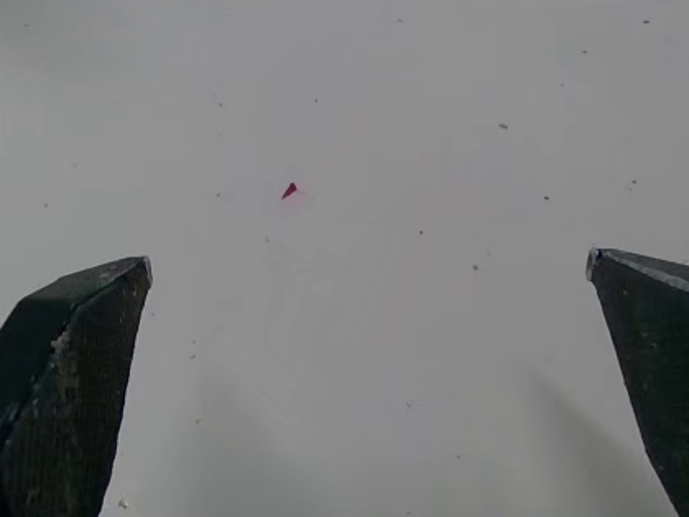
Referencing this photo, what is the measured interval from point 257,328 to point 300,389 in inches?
0.84

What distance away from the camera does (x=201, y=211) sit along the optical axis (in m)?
0.194

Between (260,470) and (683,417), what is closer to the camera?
(683,417)

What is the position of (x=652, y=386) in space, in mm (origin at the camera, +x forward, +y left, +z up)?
(89, -40, -17)

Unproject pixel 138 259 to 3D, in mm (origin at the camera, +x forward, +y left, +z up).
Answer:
(99, 32, 0)

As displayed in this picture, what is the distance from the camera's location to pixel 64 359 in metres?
0.069

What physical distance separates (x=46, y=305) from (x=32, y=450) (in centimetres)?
1.8

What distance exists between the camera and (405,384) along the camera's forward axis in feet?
0.533

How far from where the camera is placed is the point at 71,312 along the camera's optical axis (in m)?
0.073

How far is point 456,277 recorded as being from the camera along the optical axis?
18.4 cm

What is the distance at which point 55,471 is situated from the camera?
0.067 m

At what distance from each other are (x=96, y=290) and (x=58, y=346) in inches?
0.53

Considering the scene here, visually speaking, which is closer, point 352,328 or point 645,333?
point 645,333

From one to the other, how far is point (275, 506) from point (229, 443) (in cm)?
1.7

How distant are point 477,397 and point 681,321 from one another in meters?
0.083

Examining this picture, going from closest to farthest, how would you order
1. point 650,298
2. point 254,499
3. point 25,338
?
1. point 25,338
2. point 650,298
3. point 254,499

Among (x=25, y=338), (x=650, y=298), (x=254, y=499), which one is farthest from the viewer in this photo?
(x=254, y=499)

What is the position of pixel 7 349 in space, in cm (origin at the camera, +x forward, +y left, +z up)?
(6.7, 3.5, -1.0)

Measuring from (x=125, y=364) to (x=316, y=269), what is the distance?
0.097m

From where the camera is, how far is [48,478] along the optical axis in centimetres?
6.5

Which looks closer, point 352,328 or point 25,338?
point 25,338

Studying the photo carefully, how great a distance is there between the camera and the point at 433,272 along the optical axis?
18.5cm

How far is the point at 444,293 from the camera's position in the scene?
0.593 ft
